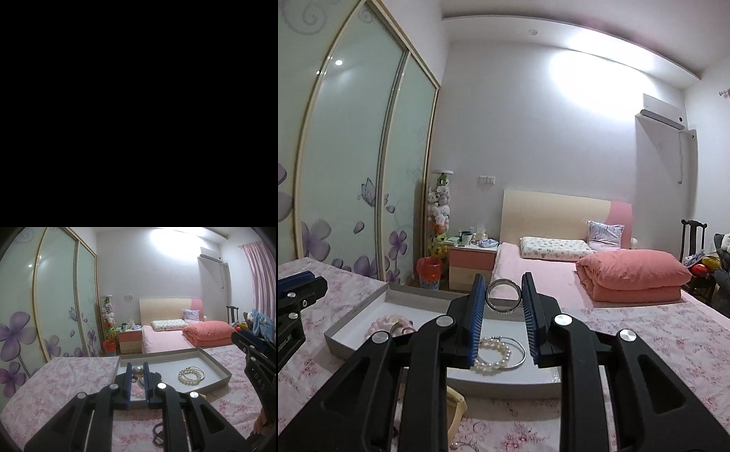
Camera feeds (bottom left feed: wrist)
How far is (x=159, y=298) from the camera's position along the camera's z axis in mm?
2103

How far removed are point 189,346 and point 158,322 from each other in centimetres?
95.3

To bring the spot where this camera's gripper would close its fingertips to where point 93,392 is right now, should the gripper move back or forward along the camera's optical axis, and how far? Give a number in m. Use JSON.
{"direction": "forward", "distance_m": 0.119}

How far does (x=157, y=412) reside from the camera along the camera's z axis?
0.614ft

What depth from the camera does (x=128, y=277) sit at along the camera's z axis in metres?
1.96

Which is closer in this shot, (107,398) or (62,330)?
(107,398)

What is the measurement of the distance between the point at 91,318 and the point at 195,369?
6.029 feet

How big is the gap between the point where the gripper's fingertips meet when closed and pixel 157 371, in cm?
21.8

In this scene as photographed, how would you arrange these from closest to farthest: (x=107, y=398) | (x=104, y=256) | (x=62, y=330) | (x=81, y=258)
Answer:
(x=107, y=398)
(x=62, y=330)
(x=81, y=258)
(x=104, y=256)

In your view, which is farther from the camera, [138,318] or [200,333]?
[138,318]

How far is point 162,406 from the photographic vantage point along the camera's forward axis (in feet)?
0.20

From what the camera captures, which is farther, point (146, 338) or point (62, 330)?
point (146, 338)

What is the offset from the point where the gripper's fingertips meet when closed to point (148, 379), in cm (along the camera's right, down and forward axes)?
(0.9, -0.1, -4.5)

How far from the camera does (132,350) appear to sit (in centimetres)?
207.6

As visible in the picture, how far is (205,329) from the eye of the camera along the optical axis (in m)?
1.08

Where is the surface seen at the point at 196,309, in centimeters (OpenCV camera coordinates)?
(131.6, -69.4, 207.2)

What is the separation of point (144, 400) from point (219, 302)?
10.142 ft

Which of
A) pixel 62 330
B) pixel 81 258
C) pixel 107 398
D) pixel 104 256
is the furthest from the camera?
pixel 104 256

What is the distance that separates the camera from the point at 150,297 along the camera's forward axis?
6.892 ft

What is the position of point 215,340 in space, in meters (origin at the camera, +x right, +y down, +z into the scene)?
(0.948, 0.007, 1.046)

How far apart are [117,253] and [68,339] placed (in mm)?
2058

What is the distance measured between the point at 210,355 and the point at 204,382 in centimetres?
12.2

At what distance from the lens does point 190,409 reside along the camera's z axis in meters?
0.05

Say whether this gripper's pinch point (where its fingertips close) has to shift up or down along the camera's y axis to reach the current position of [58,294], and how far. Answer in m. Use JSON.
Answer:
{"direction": "up", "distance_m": 0.550}

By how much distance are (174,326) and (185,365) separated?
1.55m

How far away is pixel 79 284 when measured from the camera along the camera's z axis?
128.2cm

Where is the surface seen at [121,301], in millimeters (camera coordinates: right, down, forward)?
(-348, -807, 2123)
